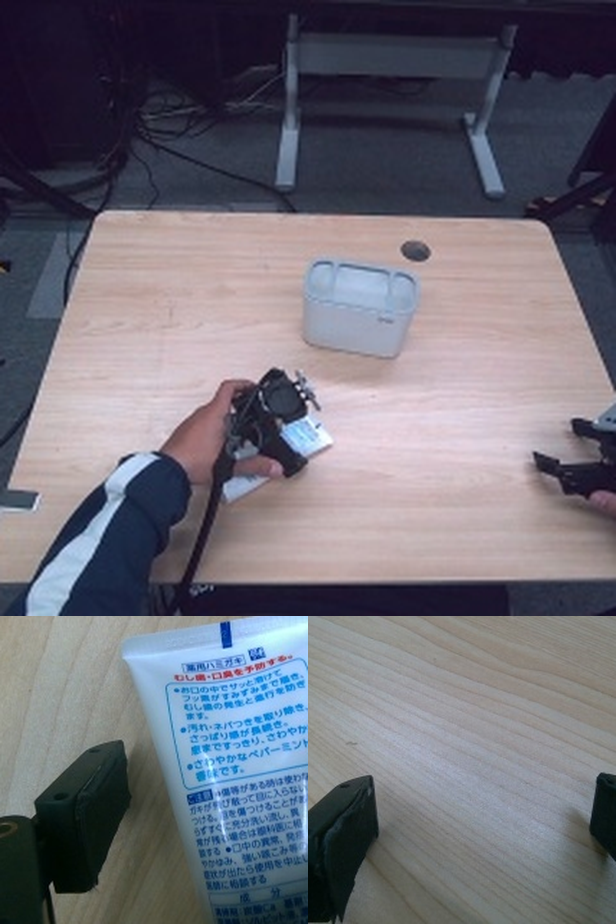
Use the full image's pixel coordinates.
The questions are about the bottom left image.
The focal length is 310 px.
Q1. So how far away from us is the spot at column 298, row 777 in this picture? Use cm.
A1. 7.3 cm

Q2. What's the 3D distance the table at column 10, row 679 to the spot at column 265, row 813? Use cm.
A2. 9.4 cm

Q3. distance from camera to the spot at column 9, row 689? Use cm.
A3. 11.3 cm

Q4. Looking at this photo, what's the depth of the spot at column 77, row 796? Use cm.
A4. 7.0 cm

